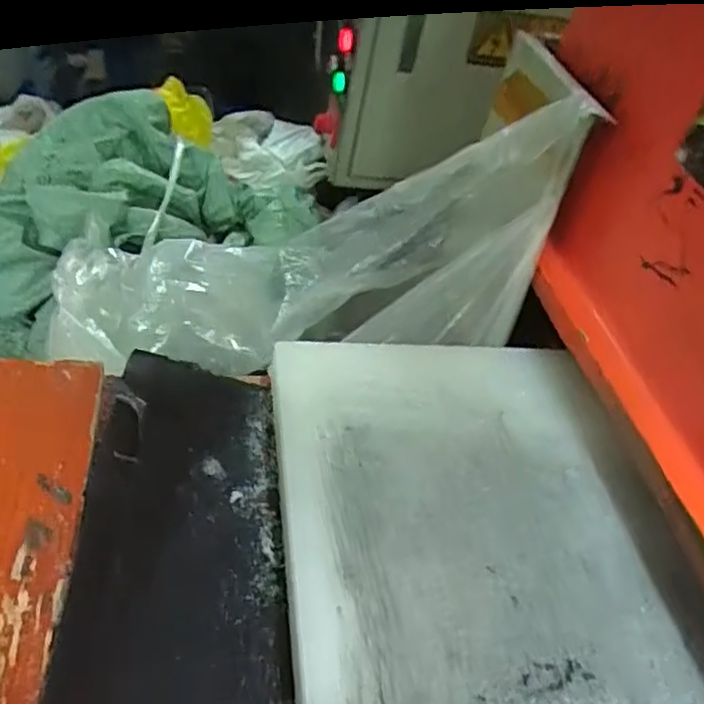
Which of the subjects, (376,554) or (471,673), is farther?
(376,554)

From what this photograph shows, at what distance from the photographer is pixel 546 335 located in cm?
59.7

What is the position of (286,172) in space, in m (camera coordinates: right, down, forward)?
(-0.118, -0.322, 1.204)

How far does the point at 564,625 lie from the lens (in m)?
0.421

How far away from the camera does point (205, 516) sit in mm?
467

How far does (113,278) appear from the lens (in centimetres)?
74.9

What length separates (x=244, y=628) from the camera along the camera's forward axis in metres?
0.423

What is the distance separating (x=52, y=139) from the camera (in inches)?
39.46

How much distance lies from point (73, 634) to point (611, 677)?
1.049ft

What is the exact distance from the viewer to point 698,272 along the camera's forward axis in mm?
442

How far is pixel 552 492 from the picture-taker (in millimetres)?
496

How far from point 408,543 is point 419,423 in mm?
108

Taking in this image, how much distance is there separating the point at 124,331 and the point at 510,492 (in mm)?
429

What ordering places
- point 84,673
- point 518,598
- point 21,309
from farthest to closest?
point 21,309, point 518,598, point 84,673

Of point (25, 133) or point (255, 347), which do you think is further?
point (25, 133)

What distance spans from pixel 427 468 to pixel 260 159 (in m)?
0.848

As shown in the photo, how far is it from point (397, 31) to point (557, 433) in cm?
65.1

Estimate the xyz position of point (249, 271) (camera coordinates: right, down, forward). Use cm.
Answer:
(-10.9, -8.6, 71.6)

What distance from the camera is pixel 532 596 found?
433 millimetres

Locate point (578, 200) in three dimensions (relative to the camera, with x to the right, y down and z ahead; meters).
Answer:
(0.186, -0.125, 0.552)

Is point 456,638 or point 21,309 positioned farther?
point 21,309

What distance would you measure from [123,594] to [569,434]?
1.128ft

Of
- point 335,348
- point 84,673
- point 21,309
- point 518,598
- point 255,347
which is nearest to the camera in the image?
point 84,673
